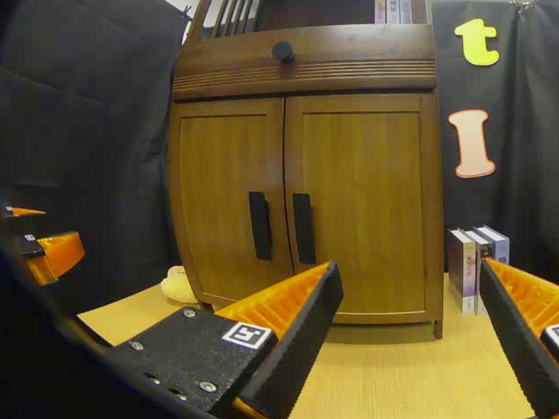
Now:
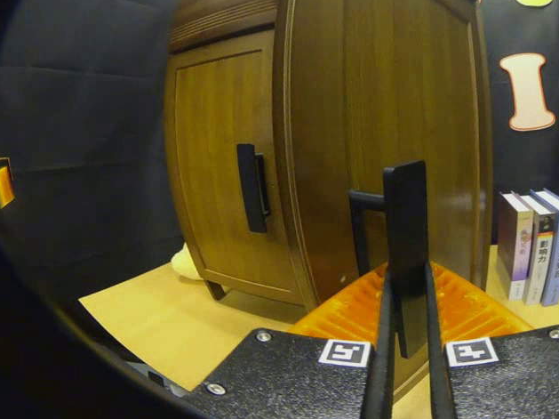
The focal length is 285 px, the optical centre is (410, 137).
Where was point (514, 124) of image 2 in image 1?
[459, 172]
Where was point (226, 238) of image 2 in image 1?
[227, 266]
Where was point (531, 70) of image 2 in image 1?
[476, 125]
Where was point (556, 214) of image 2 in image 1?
[493, 244]
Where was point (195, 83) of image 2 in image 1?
[200, 132]
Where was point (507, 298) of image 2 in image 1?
[460, 311]
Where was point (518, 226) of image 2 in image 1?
[464, 254]
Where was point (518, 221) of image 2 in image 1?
[464, 250]
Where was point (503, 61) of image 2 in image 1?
[451, 117]
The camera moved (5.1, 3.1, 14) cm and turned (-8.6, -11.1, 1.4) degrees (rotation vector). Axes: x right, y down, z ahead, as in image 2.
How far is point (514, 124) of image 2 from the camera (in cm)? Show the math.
In image 1: (459, 172)
Lens distortion: small
Corrected for the turn = (459, 172) rotated by (8.6, 11.1, -1.4) degrees = (518, 128)
Disparity in x = 518 - 514 = 4 px, too small to triangulate
Depth ≈ 101.8 cm
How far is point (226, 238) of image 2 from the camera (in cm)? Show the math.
In image 1: (227, 266)
Lens distortion: too large to triangulate
Depth ≈ 39.2 cm
